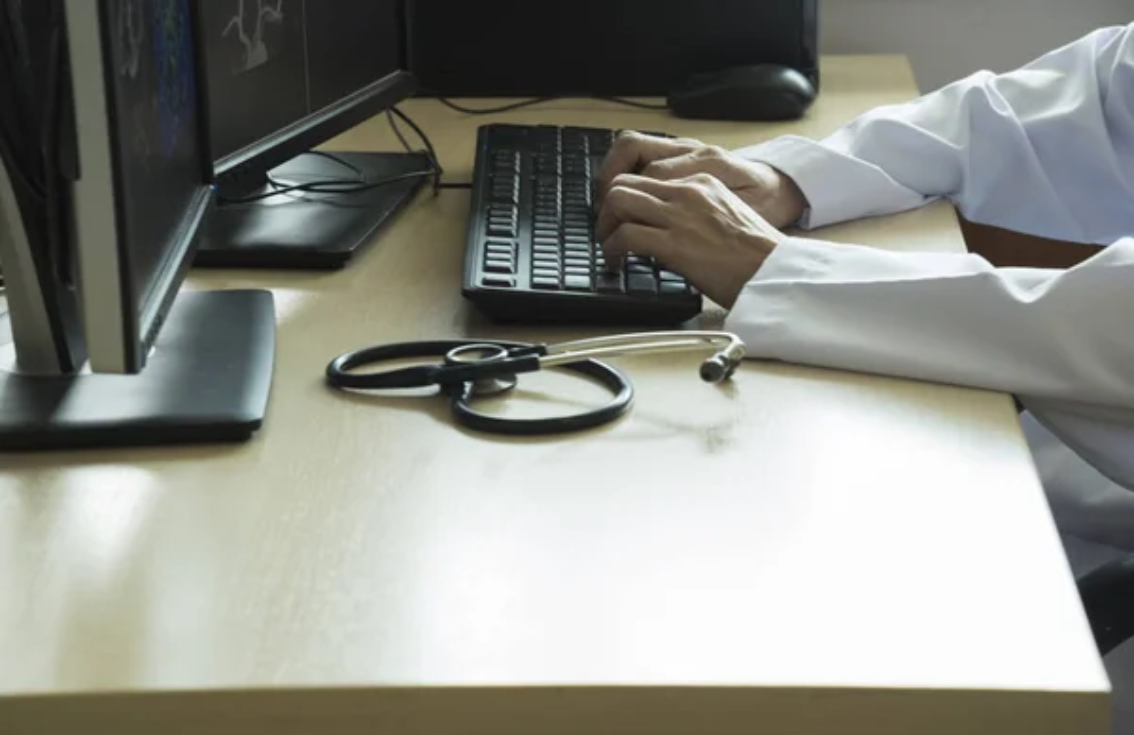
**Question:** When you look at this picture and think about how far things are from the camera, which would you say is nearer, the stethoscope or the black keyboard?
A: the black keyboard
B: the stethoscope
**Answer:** B: the stethoscope

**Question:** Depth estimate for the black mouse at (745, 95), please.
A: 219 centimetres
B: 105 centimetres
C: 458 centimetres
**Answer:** A: 219 centimetres

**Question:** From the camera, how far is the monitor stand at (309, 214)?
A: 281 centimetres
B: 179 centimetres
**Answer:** B: 179 centimetres

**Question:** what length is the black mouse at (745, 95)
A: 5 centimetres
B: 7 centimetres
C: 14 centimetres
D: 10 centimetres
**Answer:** C: 14 centimetres

